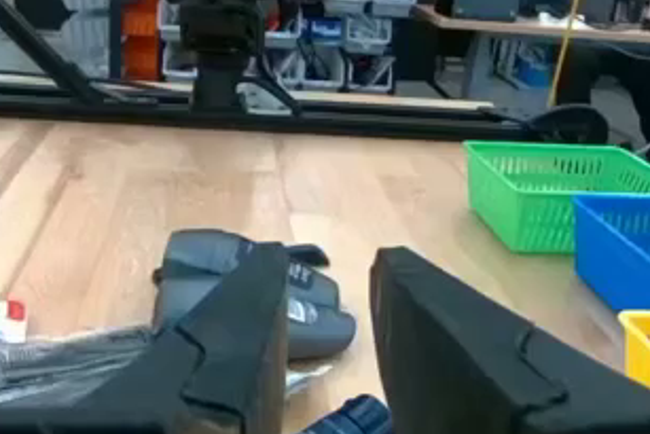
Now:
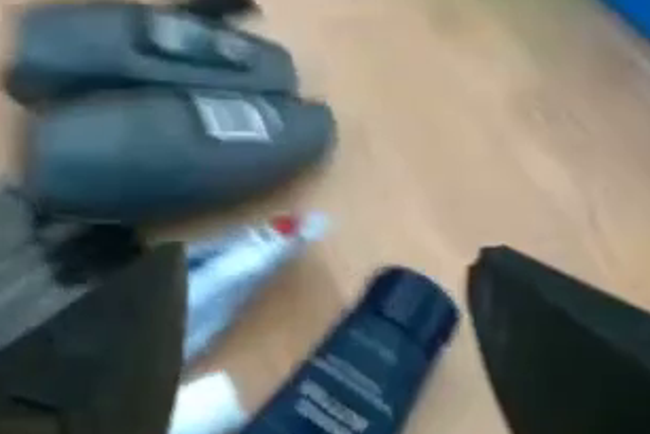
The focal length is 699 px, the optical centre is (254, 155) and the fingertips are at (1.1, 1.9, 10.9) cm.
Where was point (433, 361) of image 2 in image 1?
out of view
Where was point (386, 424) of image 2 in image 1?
out of view
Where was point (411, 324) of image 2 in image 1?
[365, 426]
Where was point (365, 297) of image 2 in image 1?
[341, 406]
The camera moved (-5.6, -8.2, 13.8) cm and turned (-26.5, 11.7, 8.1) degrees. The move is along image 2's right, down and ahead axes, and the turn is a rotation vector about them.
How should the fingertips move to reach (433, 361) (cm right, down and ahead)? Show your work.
Match in image 1: out of view, so can't triangulate
Depth by eye ≈ 20.1 cm
Right of the camera = (x - centre x) * depth / focal length = (433 - 254) * 20.1 / 699 = 5.1 cm
Down from the camera = (y - centre y) * depth / focal length = (361 - 155) * 20.1 / 699 = 5.9 cm
Offset = (right, down, depth) - fingertips = (5.1, 5.9, 20.1) - (1.1, 1.9, 10.9) = (4.0, 4.0, 9.2) cm
Between the fingers? no
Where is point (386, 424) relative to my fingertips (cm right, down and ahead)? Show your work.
Match in image 1: out of view, so can't triangulate
Depth by eye ≈ 18.2 cm
Right of the camera = (x - centre x) * depth / focal length = (386 - 254) * 18.2 / 699 = 3.4 cm
Down from the camera = (y - centre y) * depth / focal length = (424 - 155) * 18.2 / 699 = 7.0 cm
Offset = (right, down, depth) - fingertips = (3.4, 7.0, 18.2) - (1.1, 1.9, 10.9) = (2.3, 5.1, 7.3) cm
Between the fingers? no
